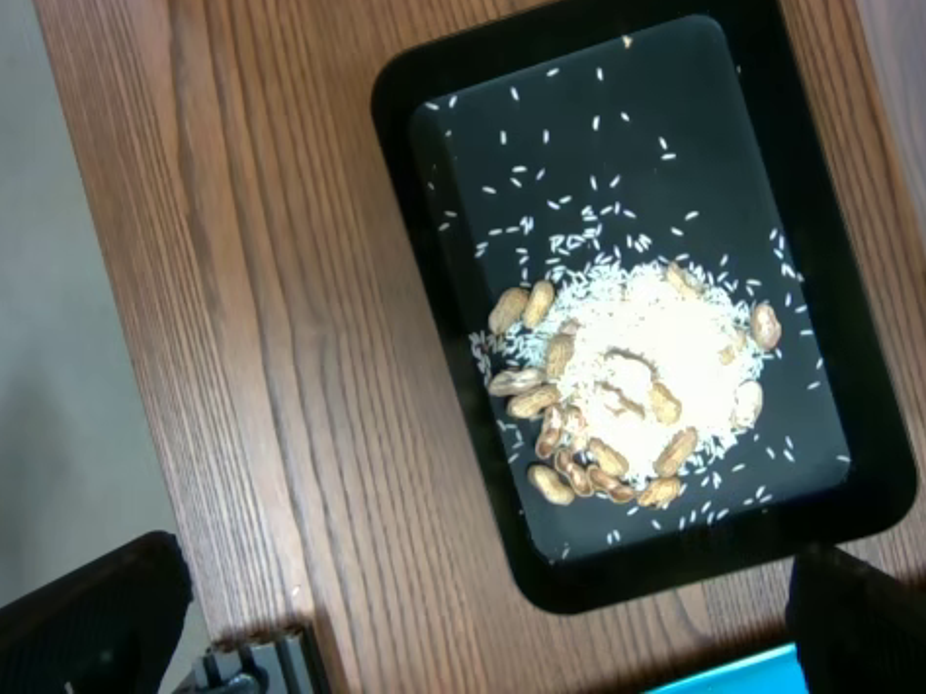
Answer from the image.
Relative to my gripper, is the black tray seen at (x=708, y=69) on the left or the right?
right
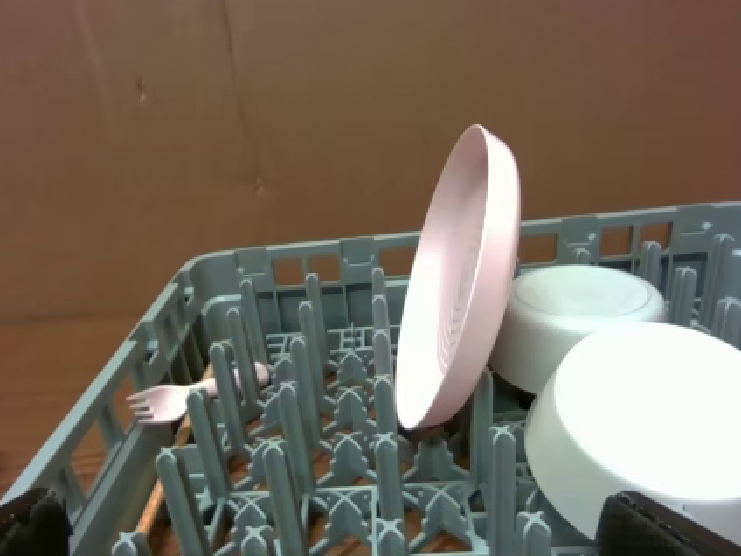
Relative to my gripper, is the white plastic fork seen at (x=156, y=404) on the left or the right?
left
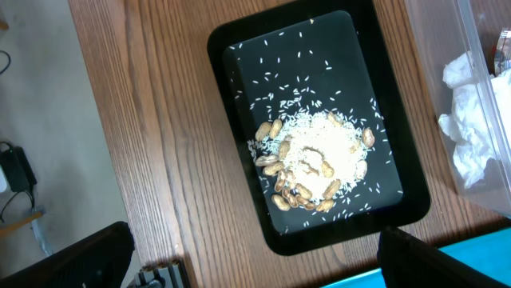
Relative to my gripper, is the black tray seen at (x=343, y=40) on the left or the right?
right
